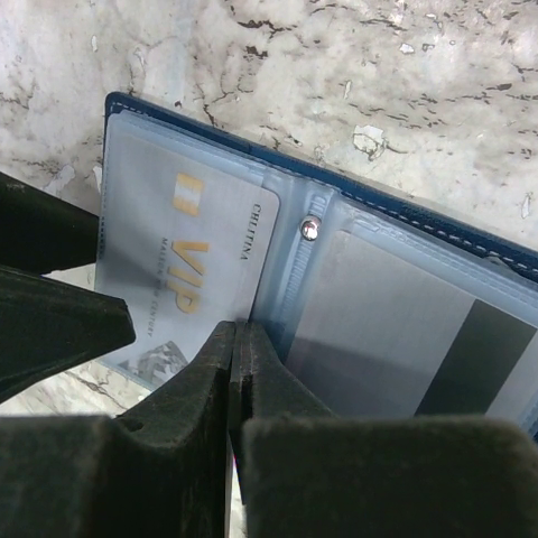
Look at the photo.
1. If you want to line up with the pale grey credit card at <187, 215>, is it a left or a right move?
left
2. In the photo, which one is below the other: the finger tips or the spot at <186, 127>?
the finger tips
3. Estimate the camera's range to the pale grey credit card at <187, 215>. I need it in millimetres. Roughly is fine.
143mm
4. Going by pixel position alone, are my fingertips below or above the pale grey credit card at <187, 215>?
below
